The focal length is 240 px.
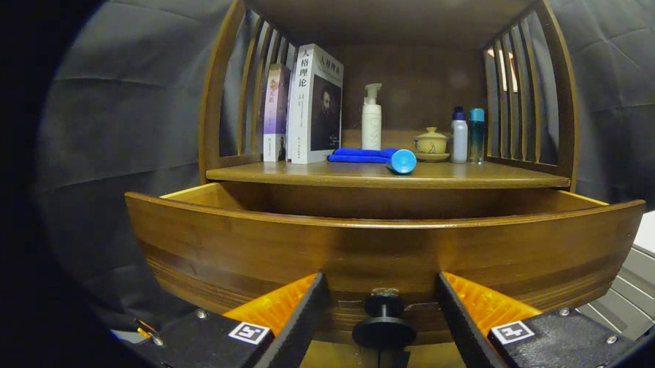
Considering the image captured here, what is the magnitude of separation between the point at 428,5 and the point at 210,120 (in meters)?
0.467

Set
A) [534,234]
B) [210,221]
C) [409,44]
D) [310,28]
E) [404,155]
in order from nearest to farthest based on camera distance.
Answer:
[534,234], [210,221], [404,155], [310,28], [409,44]

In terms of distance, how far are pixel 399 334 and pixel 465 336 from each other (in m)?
0.045

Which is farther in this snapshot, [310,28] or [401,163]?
[310,28]

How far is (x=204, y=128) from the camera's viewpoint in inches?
12.72

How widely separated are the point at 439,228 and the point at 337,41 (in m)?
0.639

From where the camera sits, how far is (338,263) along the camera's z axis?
14.7 cm

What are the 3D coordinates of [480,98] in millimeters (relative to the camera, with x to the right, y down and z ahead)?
(397, -269, 507)

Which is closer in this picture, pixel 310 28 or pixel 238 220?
pixel 238 220

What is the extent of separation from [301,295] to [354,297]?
4.5cm

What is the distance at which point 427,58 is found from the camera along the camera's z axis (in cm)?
52.2

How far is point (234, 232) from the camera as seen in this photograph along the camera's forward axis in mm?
163

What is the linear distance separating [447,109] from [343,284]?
1.902ft

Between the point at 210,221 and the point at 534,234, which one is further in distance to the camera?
the point at 210,221

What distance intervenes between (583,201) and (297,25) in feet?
2.196

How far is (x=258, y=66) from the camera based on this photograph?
443mm

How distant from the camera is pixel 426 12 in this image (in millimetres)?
341

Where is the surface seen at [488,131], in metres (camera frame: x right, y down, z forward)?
(0.407, -0.156, 0.502)

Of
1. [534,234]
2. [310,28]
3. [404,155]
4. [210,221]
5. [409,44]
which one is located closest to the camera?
[534,234]

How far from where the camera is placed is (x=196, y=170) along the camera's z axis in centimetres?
90.7

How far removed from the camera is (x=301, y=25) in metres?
0.451

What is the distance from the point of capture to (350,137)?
2.040 ft

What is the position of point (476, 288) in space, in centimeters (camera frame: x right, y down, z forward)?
(7.8, 6.9, 10.1)
